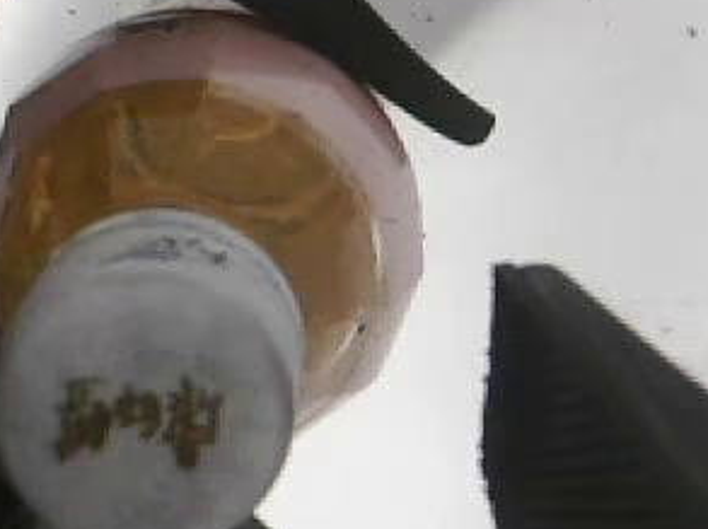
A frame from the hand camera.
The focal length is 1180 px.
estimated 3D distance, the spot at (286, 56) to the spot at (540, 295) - 2 inches
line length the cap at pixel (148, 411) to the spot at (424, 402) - 10 inches
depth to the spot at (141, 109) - 6 inches
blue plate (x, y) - not in view
